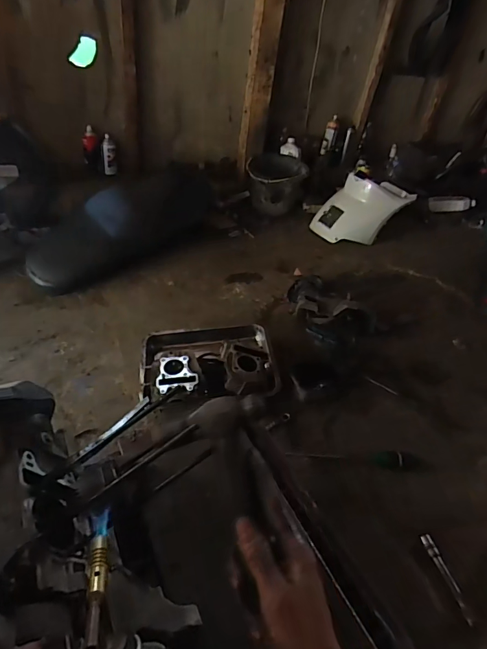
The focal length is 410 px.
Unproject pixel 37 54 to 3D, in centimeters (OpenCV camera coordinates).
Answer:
(-73.2, -96.0, 144.5)

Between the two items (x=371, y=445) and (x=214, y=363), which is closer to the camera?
(x=371, y=445)

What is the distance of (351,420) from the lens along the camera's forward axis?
97.5 cm

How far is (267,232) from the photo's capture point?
1.748 m

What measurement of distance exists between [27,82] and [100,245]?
0.651 m

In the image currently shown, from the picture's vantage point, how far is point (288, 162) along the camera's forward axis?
1.968 meters

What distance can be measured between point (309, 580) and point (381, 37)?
2346 millimetres

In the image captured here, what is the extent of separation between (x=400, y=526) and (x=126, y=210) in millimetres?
1271

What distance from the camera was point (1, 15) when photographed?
52.45 inches

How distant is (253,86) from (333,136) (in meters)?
0.569

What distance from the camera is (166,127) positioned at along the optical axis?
179.3 centimetres

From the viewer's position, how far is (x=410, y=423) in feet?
3.080

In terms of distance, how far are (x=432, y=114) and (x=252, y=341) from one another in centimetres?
209.9

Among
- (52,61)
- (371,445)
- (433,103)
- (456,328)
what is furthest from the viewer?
(433,103)

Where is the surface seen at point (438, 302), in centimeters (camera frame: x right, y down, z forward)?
(70.1, -8.0, 146.6)

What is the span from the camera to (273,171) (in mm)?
1994

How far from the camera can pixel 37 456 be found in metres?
0.439

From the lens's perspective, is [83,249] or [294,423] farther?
[83,249]

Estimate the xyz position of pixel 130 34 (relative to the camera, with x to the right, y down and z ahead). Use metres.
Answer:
(-0.419, -1.075, 1.510)

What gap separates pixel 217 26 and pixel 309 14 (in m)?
0.432

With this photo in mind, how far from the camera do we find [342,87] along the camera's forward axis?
2025mm

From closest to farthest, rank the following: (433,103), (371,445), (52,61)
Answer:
1. (371,445)
2. (52,61)
3. (433,103)

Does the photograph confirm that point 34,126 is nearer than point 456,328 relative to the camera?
No
